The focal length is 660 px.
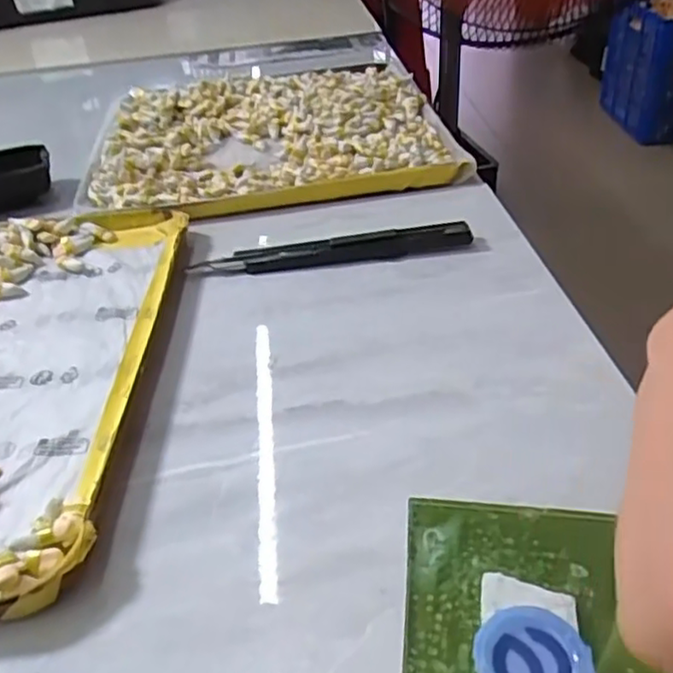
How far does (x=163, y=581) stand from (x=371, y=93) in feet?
1.26

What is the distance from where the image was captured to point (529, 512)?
20.3 cm

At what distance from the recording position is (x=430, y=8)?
73.1 centimetres

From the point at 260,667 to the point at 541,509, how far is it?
9.5 centimetres

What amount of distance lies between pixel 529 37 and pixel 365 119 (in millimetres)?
438

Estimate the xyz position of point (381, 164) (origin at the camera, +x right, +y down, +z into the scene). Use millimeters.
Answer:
(27, -104, 399)

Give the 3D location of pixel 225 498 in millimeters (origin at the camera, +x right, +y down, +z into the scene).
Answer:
(-38, 55, 223)

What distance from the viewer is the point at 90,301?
319mm

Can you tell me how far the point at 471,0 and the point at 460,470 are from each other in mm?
637

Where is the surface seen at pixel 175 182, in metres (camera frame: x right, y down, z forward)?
(-0.098, -0.094, 0.402)

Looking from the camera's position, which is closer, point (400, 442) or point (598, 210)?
point (400, 442)

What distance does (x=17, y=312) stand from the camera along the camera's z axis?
0.32 m

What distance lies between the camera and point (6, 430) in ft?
0.84

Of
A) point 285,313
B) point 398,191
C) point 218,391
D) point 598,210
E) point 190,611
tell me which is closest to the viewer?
point 190,611

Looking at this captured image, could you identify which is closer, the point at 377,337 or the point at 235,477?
the point at 235,477

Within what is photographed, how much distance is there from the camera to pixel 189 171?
17.00 inches

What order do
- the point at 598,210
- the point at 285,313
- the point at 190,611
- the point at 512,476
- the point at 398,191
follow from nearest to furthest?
the point at 190,611 < the point at 512,476 < the point at 285,313 < the point at 398,191 < the point at 598,210

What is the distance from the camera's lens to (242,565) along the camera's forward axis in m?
0.20

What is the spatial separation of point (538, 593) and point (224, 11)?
37.24 inches

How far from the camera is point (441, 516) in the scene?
205 mm

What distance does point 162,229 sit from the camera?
0.37 m

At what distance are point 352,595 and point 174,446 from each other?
91 mm

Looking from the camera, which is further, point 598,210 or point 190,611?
point 598,210
